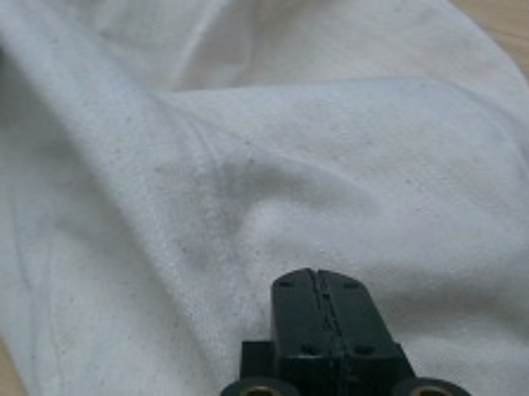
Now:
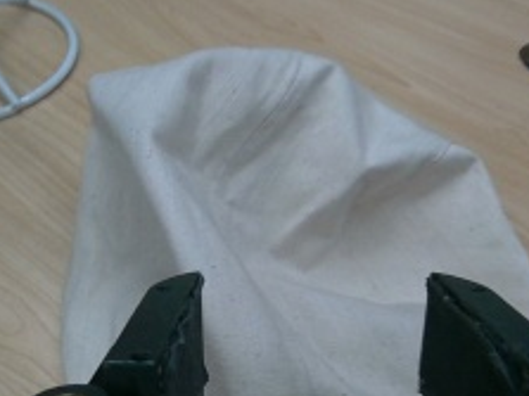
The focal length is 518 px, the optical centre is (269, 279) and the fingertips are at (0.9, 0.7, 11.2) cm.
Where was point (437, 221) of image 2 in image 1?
[358, 17]
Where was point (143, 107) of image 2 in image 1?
out of view
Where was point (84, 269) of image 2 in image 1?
out of view
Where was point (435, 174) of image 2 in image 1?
out of view
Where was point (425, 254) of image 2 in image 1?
[358, 58]
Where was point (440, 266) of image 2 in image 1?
[379, 66]
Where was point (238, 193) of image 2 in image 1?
[110, 22]
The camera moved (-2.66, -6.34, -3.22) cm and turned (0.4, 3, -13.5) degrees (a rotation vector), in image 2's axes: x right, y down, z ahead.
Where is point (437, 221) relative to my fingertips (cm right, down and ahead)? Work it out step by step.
Match in image 1: (358, 17)
Lens distortion: small
With the camera's turn undone = (358, 17) rotated by (-0.4, -3, 13.5) degrees = (388, 49)
Parallax in y = 49 - 221 = -172 px
Pixels from centre = 49 - 279 = -230 px
Depth = (focal length · move down - pixels from centre · move ahead) / parallax = (518 · (-6.34) - (-230) · (-3.22)) / (-172) = (-3284.12 - 740.6) / (-172) = -4024.72 / (-172) = 23.4 cm
Right of the camera = (x - centre x) · depth / focal length = (437 - 269) · 23.4 / 518 = 7.6 cm
Down from the camera = (y - centre y) · depth / focal length = (221 - 279) · 23.4 / 518 = -2.6 cm
From the fingertips = (right, down, depth) - fingertips = (7.6, -2.6, 23.4) - (0.9, 0.7, 11.2) = (6.7, -3.3, 12.2) cm
Between the fingers? no
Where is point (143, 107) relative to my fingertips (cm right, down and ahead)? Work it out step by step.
Match in image 1: out of view, so can't triangulate
Estimated depth ≈ 19.5 cm
Right of the camera = (x - centre x) · depth / focal length = (143 - 269) · 19.5 / 518 = -4.7 cm
Down from the camera = (y - centre y) · depth / focal length = (107 - 279) · 19.5 / 518 = -6.5 cm
From the fingertips = (right, down, depth) - fingertips = (-4.7, -6.5, 19.5) - (0.9, 0.7, 11.2) = (-5.6, -7.2, 8.3) cm
Between the fingers? no
